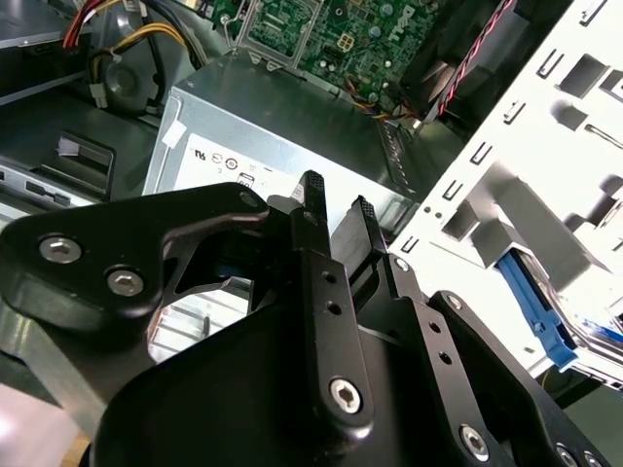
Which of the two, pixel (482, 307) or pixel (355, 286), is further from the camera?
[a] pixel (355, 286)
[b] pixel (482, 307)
[b]
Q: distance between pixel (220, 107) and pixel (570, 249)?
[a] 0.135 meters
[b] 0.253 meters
[b]
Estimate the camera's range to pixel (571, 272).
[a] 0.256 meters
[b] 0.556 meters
[a]
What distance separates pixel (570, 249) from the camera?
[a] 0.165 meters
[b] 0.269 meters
[b]
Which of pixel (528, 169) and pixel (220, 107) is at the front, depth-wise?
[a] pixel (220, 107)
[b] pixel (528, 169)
[a]
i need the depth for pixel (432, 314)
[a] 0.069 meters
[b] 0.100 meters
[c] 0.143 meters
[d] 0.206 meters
[b]
